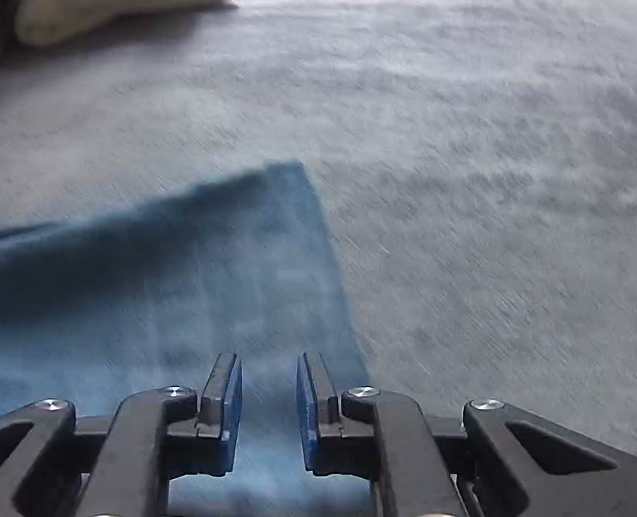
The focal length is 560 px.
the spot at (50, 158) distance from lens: 35.3 cm.
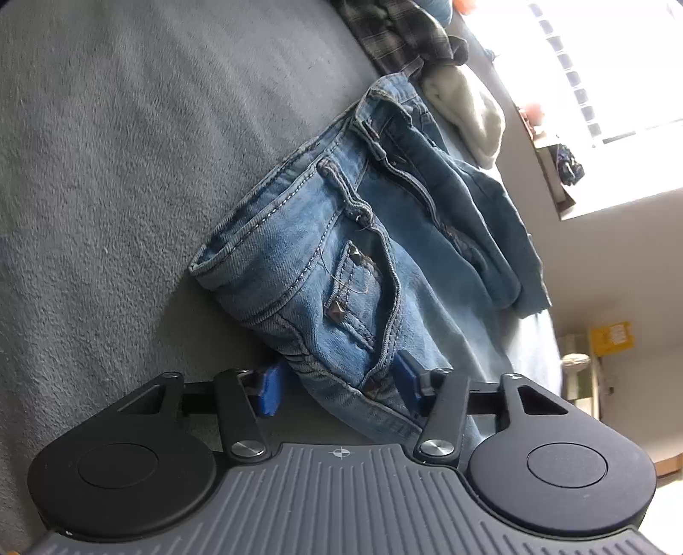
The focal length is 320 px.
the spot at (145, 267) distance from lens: 10.6 cm.
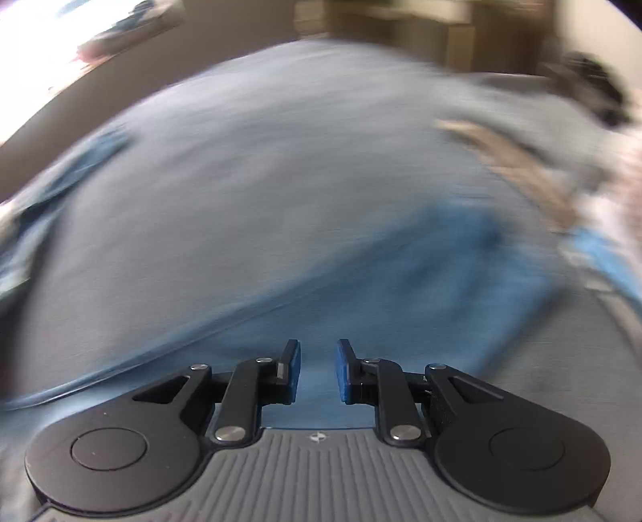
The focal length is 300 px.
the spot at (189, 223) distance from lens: 27.6 cm.
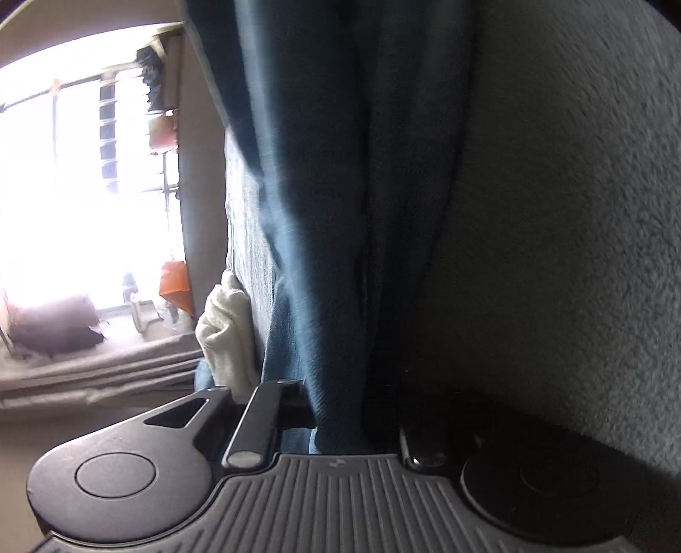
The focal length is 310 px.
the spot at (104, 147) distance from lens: 135.4 cm.
